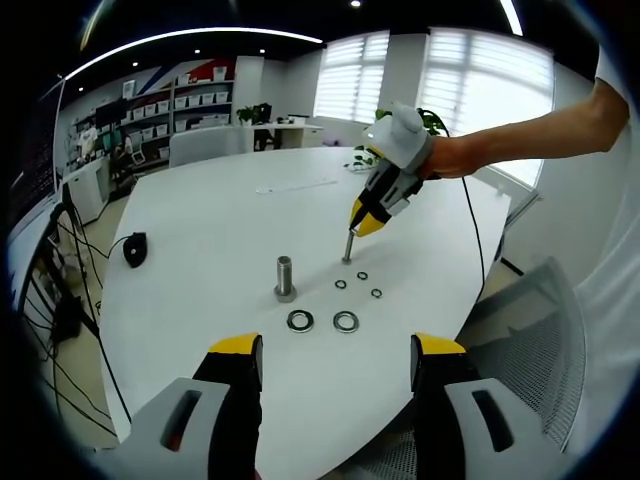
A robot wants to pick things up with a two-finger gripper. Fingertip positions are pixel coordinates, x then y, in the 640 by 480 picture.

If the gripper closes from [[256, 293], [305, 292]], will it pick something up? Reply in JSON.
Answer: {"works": false, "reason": "misses"}

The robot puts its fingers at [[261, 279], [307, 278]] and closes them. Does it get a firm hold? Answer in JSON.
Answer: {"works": true}

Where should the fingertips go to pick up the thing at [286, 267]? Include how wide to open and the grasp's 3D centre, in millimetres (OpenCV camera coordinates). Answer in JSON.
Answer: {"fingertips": [[268, 278], [300, 278]], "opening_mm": 45, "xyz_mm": [-62, 46, 279]}

